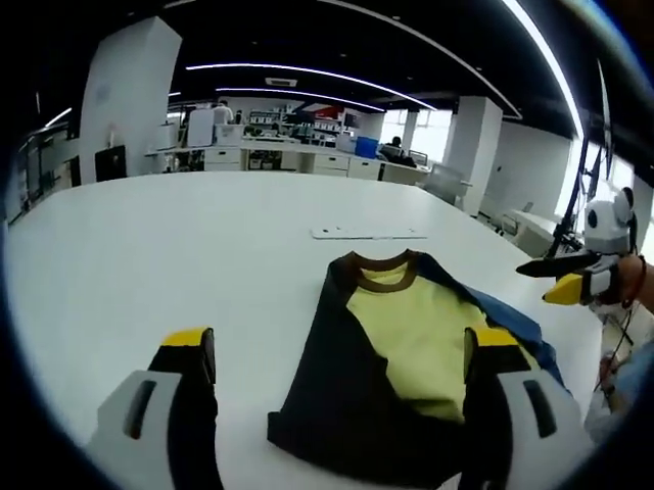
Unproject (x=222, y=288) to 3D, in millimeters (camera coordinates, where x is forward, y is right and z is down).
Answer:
(247, -147, 62)

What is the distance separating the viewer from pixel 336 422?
0.392ft

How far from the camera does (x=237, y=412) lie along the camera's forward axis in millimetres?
119

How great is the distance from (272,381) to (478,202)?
4913mm

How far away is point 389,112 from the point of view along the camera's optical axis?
6013 millimetres

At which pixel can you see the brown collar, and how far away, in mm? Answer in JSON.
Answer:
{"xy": [384, 271], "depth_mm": 329}

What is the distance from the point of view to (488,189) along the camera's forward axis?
4112mm

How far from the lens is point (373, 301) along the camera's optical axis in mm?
270

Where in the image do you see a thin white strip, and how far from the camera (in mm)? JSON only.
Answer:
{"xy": [368, 235], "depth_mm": 461}

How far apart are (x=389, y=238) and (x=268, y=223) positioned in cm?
26.7

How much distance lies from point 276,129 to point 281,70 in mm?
1685

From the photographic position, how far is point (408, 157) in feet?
8.757

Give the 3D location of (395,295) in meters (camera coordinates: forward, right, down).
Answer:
(0.289, 0.084, 0.077)

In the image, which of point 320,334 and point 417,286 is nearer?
point 320,334

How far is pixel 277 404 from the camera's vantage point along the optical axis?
0.448 ft

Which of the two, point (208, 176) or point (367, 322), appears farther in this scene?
point (208, 176)

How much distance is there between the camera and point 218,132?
1.689m

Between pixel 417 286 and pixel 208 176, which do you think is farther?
pixel 208 176

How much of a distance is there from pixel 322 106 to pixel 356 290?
7100 mm
